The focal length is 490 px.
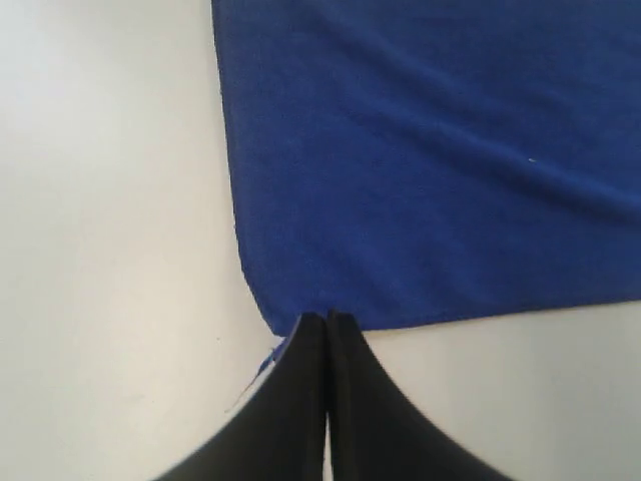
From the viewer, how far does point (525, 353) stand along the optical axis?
300 millimetres

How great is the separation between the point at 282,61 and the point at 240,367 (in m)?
0.215

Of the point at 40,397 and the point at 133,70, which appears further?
the point at 133,70

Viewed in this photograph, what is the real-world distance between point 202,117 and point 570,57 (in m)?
0.266

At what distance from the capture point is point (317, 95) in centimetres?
35.3

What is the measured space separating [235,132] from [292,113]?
4.2cm

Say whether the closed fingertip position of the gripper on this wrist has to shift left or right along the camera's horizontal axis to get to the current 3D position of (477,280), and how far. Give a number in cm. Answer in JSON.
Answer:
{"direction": "right", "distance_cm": 9.8}

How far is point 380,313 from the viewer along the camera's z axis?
302 mm

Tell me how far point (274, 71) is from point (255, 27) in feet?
0.135

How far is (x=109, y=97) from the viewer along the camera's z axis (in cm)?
36.0

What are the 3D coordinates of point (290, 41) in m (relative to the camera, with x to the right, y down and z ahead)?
(-0.021, -0.131, 0.367)

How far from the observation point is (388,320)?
301 mm

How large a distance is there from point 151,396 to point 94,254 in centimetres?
9.9

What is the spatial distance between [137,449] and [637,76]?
0.402 metres

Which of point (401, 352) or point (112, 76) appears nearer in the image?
point (401, 352)

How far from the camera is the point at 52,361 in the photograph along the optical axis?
29.9cm

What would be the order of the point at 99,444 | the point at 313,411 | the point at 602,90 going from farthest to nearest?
the point at 602,90 → the point at 99,444 → the point at 313,411

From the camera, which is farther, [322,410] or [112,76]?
[112,76]

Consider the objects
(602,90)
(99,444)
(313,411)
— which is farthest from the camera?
(602,90)

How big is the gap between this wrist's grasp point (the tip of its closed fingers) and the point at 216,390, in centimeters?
19.7

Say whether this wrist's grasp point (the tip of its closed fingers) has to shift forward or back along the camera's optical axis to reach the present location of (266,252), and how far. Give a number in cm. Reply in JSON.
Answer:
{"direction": "forward", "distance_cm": 19.4}

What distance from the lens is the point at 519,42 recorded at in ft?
1.169

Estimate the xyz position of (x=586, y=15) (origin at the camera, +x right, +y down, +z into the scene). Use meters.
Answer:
(0.196, -0.148, 0.364)

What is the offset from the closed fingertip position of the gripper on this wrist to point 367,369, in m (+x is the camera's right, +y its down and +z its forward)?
(0.007, -0.005, -0.031)

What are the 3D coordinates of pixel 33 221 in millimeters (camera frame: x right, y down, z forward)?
(-188, 2, 329)

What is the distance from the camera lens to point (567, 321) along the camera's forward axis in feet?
1.005

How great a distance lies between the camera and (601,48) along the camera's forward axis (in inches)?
13.93
